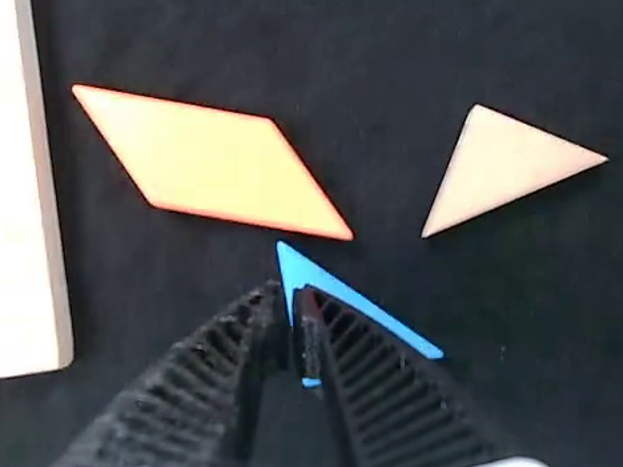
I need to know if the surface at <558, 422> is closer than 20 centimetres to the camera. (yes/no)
Yes
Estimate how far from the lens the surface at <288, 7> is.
~15.4 centimetres
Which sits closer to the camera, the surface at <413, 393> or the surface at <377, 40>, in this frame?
The surface at <413, 393>
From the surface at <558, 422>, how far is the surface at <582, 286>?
~3.4 centimetres
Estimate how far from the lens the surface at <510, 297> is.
~15.0 centimetres
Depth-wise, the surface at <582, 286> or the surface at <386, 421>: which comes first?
The surface at <386, 421>
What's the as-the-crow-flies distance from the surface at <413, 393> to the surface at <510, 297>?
~6.3 centimetres
